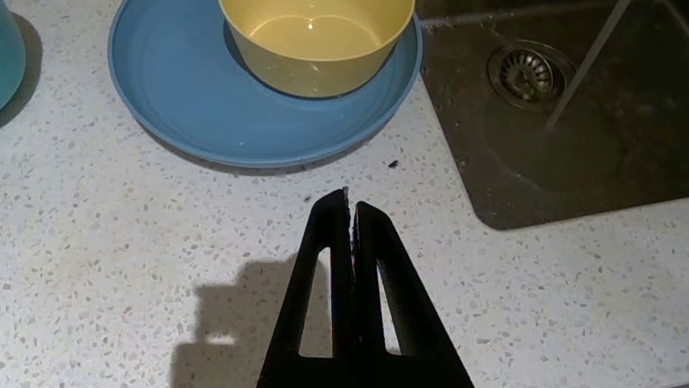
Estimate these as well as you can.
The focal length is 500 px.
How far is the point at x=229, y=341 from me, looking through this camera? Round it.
10 inches
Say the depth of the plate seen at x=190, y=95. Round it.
12 inches
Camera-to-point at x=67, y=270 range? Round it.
10 inches
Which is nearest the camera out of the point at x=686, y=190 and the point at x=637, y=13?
the point at x=686, y=190
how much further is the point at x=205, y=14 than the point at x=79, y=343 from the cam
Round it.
4 inches
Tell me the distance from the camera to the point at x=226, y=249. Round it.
11 inches
